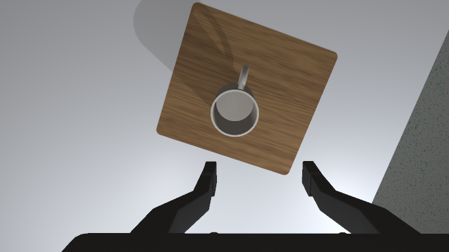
Does the mug lie left or right of the jaws? Reply in plain English. For the mug, it's left.
How far is the spot at pixel x=187, y=14 from the end of the gripper fingers? I need it in inches. Reply in plain English. Distance is 16.5 inches.
To point the jaws dead-on at the spot at pixel x=357, y=65, how much should they move horizontally and vertically in the end effector's frame? I need it in inches. Reply in plain English. Slide 8.0 inches to the right and 1.6 inches up.
find the forward offset of the mug from the fingertips along the gripper's pointing direction
I need it in inches. Reply in plain English. 15.2 inches ahead.
